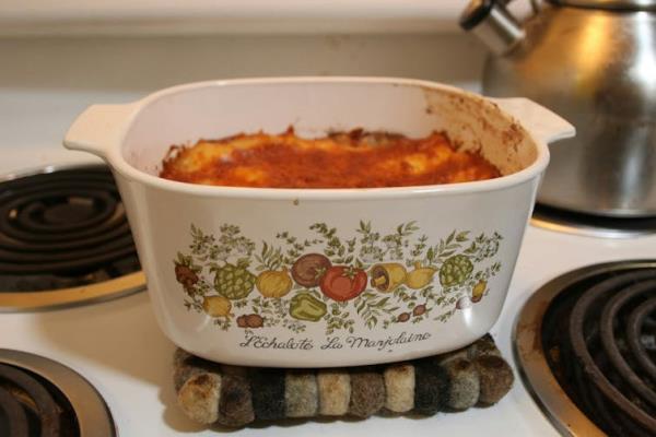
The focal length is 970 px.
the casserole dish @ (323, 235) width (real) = 20.5 centimetres
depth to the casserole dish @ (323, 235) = 47.8 centimetres
